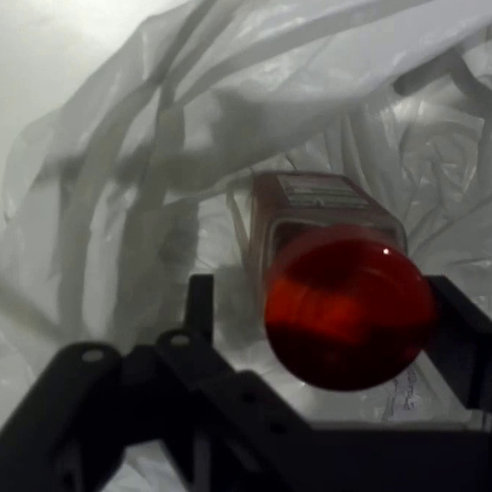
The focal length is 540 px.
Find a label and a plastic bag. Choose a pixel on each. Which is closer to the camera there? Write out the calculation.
Label: pixel (314, 192), depth ≈ 19.2 cm
Plastic bag: pixel (468, 82), depth ≈ 22.2 cm
Comparison: 19.2 < 22.2
Answer: label
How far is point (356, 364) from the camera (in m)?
0.138
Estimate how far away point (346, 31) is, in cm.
17.0
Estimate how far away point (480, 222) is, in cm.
23.8
